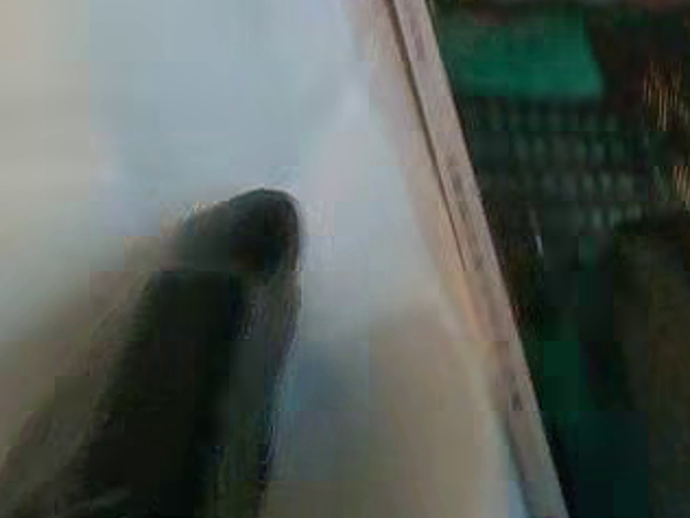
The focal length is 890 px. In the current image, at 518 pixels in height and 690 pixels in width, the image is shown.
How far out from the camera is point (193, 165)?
10.8 centimetres

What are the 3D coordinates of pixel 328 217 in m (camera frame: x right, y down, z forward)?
(-0.002, -0.005, 0.111)

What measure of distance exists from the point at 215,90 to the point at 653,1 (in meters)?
0.065

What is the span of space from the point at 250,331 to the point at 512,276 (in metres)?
0.046

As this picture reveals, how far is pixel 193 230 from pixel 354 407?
0.028m

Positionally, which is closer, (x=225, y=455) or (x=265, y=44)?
(x=225, y=455)

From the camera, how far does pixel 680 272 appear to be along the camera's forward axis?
8.6 cm

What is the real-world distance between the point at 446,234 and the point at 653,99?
0.118 feet

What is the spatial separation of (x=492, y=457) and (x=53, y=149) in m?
0.062

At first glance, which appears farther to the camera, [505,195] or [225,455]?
[505,195]

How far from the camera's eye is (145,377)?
6.8 cm

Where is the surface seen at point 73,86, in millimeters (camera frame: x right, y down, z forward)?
(-32, -20, 102)

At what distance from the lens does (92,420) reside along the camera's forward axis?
66 millimetres

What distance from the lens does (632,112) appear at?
118 mm

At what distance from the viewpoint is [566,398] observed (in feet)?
0.351

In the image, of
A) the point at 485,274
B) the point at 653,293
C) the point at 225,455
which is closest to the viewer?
the point at 225,455

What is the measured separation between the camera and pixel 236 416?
71 mm

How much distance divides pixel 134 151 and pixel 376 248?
0.104ft

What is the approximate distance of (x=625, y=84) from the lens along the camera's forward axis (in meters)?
0.119

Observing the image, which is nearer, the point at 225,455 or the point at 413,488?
the point at 225,455

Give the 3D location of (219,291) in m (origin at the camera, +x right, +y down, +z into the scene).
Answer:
(-0.011, 0.003, 0.076)

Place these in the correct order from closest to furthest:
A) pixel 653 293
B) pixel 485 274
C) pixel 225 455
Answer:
pixel 225 455 < pixel 653 293 < pixel 485 274

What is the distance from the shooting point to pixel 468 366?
0.109 metres
